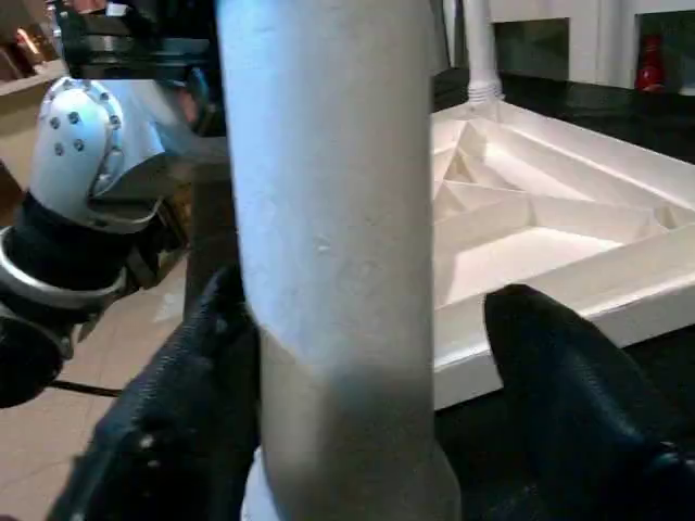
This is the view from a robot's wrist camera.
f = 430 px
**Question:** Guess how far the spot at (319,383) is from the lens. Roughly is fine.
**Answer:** 8 cm.

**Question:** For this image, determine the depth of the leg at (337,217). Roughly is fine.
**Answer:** 7 cm.

